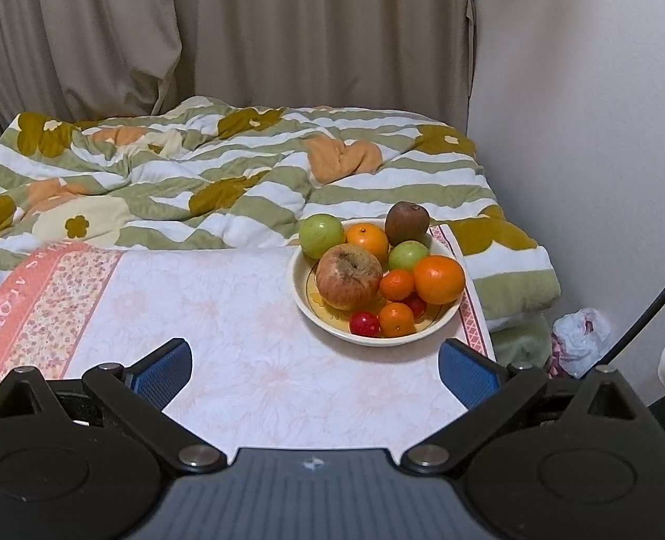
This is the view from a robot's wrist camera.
Operator: which one closer to camera, the spot at column 27, row 328 or the spot at column 277, row 179?
Robot: the spot at column 27, row 328
Operator: Please report the distance between the lens and the spot at column 273, row 207.
Robot: 84.4 cm
Operator: Where along the depth axis is the spot at column 466, row 80, counting from the camera?
Robot: 128.7 cm
Operator: Range to the spot at column 519, row 54?
Robot: 92.1 cm
Operator: If I'm looking through this camera, how far away is the spot at column 87, row 36?
Robot: 106.3 cm
Operator: The spot at column 122, row 335 — depth?
Robot: 40.7 cm
Operator: Kindly provide the distance between the spot at column 87, row 36 and the spot at column 519, row 54.
Robot: 150.6 cm
